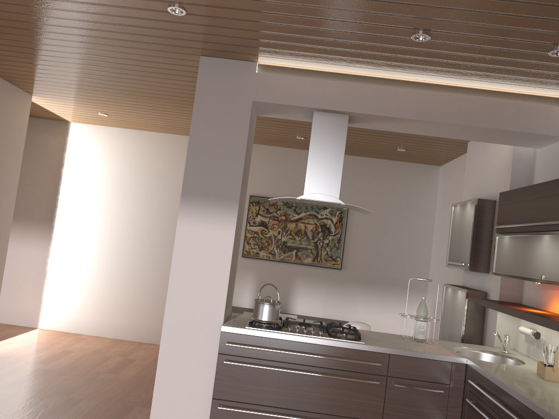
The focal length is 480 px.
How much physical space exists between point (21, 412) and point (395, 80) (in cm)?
363

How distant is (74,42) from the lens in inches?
134

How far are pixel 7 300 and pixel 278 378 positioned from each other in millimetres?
4677

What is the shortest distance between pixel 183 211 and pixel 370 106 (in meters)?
1.46

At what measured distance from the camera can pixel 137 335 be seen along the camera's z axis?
6160mm

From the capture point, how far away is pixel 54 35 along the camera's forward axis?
131 inches

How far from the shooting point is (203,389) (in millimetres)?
3202

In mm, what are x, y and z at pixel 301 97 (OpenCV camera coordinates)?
(148, -768, 3315)

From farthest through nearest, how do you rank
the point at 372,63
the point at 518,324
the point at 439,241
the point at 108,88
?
1. the point at 439,241
2. the point at 108,88
3. the point at 518,324
4. the point at 372,63

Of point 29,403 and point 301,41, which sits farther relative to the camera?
point 29,403

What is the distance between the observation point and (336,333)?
3207mm

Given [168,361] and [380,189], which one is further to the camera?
[380,189]

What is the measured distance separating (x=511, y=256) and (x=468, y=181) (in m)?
1.60

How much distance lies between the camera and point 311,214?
6185 mm

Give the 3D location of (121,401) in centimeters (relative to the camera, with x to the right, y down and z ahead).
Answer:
(-133, 161, 406)

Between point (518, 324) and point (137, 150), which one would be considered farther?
point (137, 150)

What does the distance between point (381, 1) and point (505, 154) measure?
83.8 inches

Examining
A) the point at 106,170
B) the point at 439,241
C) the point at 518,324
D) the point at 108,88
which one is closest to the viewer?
the point at 518,324

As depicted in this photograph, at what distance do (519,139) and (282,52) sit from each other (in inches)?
71.2

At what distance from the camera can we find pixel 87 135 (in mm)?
6352

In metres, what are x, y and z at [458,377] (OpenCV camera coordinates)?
(1.14, 1.07, 3.09)

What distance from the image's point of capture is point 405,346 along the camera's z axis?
3233 mm

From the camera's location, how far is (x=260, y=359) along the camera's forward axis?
3.14m
